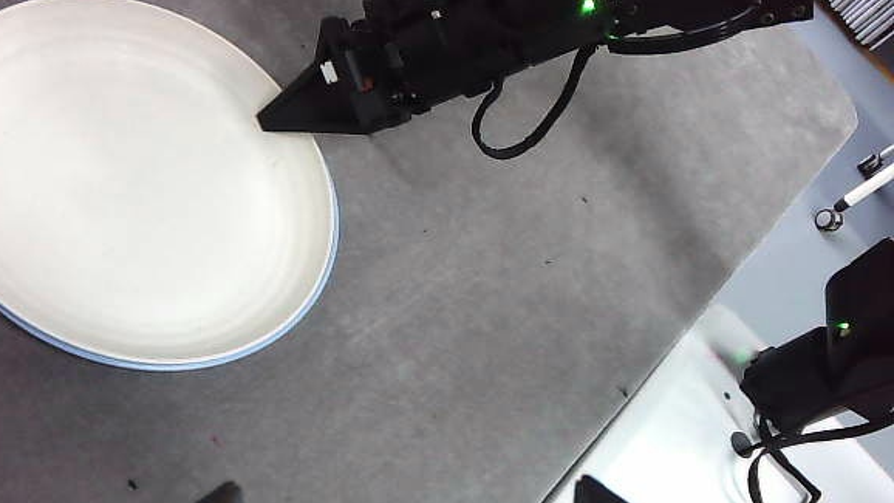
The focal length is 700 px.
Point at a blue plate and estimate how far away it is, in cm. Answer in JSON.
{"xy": [310, 304], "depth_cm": 38.8}
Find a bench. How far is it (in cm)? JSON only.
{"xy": [492, 314], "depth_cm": 47.5}
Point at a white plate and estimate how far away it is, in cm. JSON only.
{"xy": [122, 175], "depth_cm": 38.9}
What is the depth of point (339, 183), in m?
0.465
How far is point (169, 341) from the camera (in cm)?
35.5
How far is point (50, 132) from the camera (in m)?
0.378
